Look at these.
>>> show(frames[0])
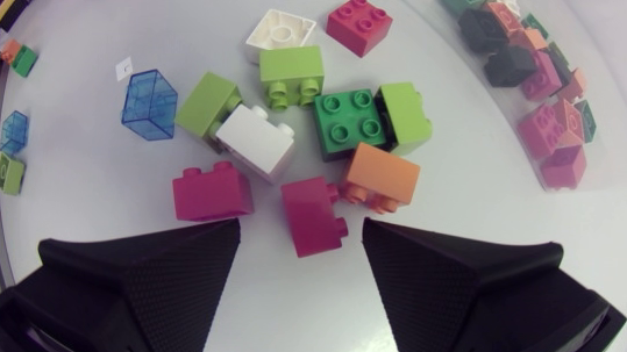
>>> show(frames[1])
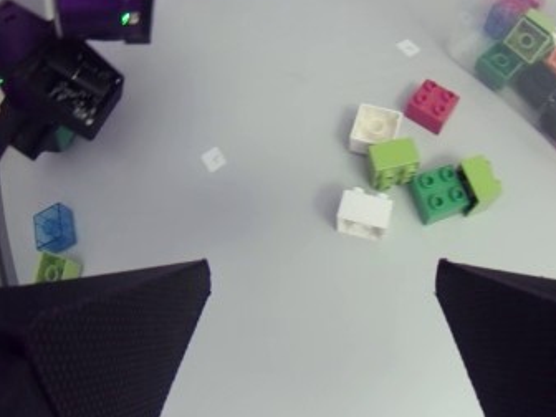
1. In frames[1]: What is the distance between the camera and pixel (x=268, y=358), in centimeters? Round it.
23
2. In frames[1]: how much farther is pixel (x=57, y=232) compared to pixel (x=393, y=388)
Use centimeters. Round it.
5
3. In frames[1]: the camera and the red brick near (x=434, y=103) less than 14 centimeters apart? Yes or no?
no
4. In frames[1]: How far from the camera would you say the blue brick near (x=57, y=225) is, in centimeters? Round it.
27
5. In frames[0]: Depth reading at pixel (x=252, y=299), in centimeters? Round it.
13
